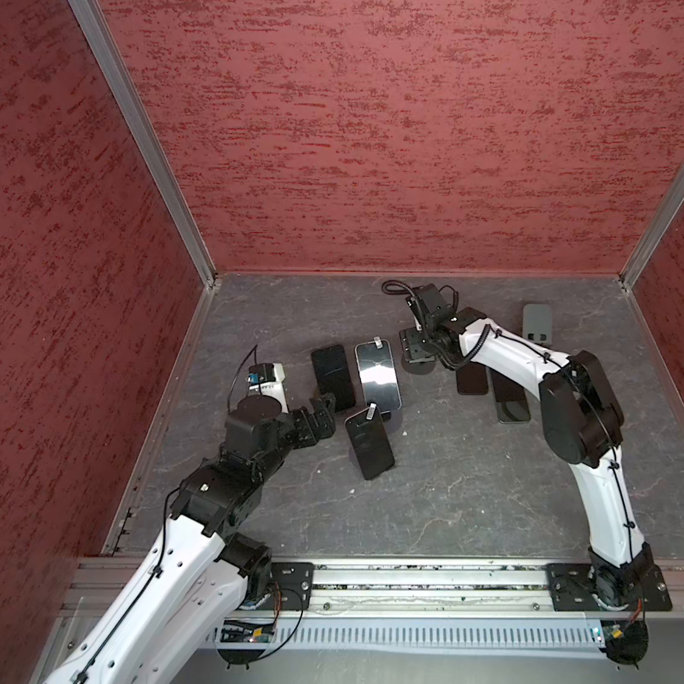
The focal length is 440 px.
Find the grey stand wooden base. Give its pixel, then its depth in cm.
(537, 317), 103.8 cm
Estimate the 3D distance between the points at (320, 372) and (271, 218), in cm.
45.2
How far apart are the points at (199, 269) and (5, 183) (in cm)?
60.1
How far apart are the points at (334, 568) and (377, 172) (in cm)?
81.4
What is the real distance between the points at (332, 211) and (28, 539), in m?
0.836
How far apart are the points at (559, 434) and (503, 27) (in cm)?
69.9
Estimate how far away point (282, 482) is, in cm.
87.0
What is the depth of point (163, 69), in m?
0.849
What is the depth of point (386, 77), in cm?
84.7
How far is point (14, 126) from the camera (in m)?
0.633
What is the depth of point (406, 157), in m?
0.977
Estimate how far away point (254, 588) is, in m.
0.664
